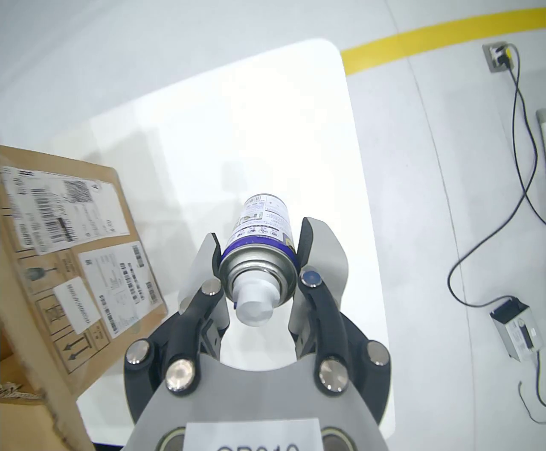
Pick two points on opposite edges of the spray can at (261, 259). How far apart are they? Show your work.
Actual size ≈ 3.9 cm
Edges: (219, 267), (295, 253)
Size in the image = sqrt((295 - 219)^2 + (267 - 253)^2) = 77 px
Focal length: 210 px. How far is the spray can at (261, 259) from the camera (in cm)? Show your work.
Depth = focal length * actual size / size in the image = 210 * 3.9 / 77 = 10.6 cm
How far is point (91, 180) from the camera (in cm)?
24.8
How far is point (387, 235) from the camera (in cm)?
79.7
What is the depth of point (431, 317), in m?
0.798
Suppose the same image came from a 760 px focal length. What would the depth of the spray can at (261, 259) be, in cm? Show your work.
Depth = focal length * actual size / size in the image = 760 * 3.9 / 77 = 38.5 cm
